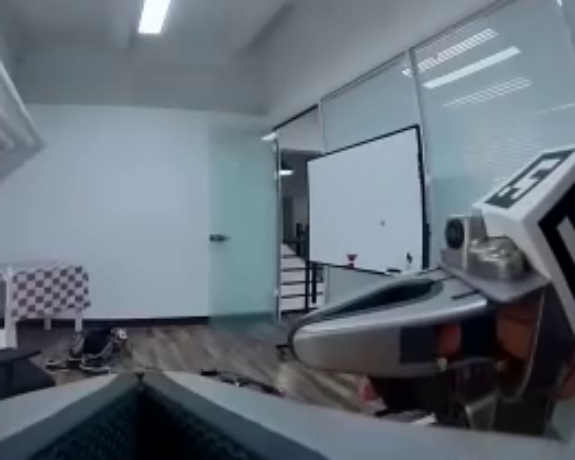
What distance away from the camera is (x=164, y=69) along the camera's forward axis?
330.7 centimetres

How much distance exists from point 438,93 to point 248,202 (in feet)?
7.26

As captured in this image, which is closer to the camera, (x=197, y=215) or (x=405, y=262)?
(x=405, y=262)

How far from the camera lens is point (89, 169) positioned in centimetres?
283.9

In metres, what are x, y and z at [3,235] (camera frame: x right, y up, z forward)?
(-2.629, -0.090, 2.357)

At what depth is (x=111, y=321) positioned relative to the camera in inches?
117.43

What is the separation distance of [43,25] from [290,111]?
2.77 m

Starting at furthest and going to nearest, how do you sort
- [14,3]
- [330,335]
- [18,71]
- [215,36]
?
[215,36], [18,71], [14,3], [330,335]

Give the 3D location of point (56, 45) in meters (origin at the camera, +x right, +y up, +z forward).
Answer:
(-2.306, 2.061, 2.653)

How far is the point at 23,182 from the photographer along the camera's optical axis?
8.110ft

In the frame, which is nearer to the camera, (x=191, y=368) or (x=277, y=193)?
(x=191, y=368)

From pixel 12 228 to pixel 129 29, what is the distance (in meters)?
2.47

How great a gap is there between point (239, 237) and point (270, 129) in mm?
1349

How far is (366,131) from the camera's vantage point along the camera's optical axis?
2.77 meters

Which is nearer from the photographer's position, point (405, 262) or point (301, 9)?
point (405, 262)

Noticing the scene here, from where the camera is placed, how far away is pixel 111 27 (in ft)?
9.06

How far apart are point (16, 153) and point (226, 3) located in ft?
8.65

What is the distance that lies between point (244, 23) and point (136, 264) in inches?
112.70

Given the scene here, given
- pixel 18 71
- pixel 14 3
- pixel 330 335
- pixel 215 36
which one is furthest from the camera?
pixel 215 36

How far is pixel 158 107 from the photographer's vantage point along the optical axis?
3.25 metres

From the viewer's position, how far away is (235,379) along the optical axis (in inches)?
82.90

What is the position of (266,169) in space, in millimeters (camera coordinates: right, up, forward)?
(-222, 699, 3906)

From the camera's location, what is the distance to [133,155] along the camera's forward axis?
3091mm
